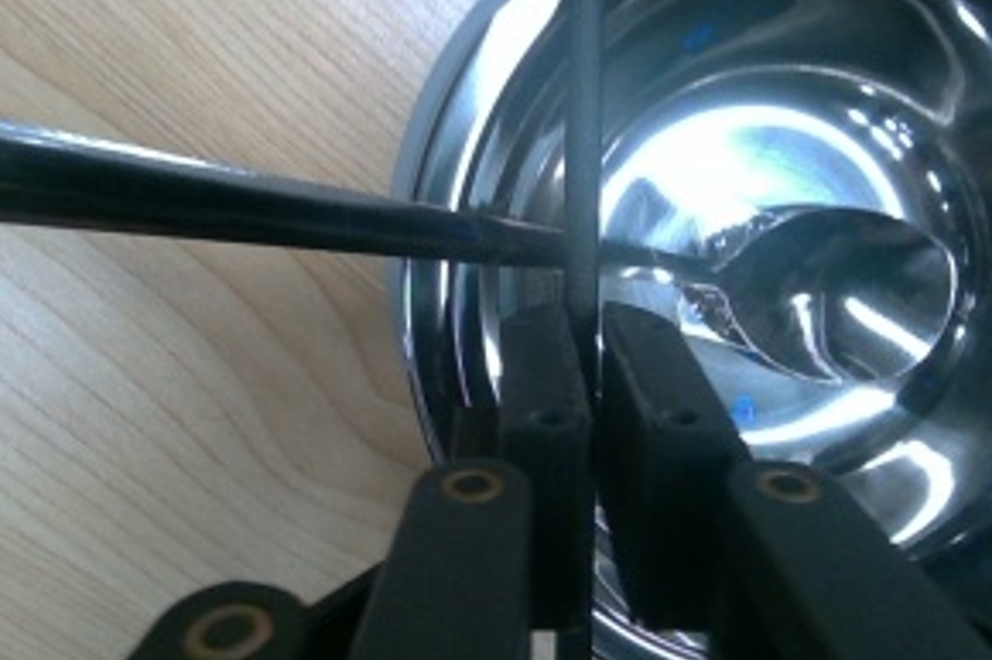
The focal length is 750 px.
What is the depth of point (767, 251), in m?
0.143
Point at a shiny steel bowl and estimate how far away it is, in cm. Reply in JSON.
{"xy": [956, 73], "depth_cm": 13.3}
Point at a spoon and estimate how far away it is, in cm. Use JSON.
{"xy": [822, 282], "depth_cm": 14.2}
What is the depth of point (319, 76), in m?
0.151
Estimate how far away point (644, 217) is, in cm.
14.6
